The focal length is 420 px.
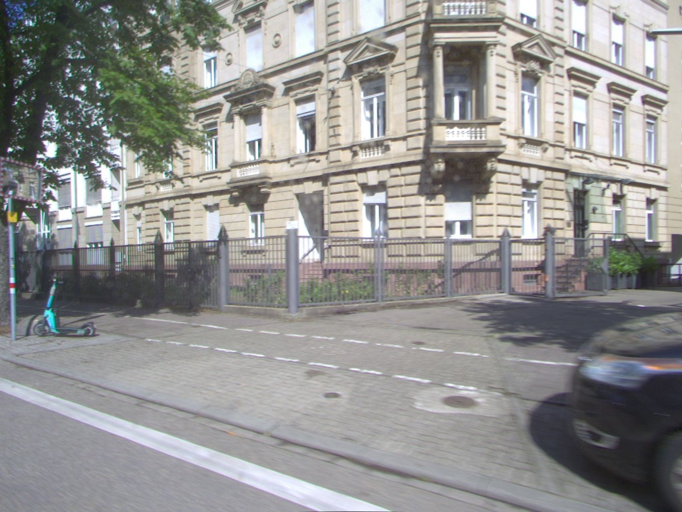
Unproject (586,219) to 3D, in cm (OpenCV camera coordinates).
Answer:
(1040, -149, 1754)

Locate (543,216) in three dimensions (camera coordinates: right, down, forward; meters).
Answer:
(7.68, -1.45, 15.71)

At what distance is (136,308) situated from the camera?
13.1m

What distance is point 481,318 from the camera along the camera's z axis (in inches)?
364

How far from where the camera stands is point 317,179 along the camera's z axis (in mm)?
17247

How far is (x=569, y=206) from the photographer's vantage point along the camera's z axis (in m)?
16.7

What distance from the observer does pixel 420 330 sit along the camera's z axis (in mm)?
8347

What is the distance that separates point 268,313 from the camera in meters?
10.6

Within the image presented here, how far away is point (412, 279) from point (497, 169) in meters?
4.76

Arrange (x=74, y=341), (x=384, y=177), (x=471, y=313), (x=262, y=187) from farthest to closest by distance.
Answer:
(x=262, y=187), (x=384, y=177), (x=471, y=313), (x=74, y=341)

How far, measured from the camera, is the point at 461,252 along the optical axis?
47.8 feet

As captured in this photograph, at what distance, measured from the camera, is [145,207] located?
23.9m

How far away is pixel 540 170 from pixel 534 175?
44 cm

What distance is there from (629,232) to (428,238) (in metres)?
11.0

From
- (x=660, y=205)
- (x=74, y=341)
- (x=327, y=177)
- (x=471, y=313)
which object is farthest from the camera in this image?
(x=660, y=205)

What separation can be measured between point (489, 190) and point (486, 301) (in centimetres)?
391

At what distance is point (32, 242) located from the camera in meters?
32.4

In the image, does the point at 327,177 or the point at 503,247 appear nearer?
the point at 503,247

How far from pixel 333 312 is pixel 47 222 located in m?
30.2

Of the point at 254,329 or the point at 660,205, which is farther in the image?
the point at 660,205

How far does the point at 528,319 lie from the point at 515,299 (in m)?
4.30

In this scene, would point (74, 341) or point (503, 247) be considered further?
point (503, 247)

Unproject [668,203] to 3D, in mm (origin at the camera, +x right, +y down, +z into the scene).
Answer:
(16421, -2532, 20675)
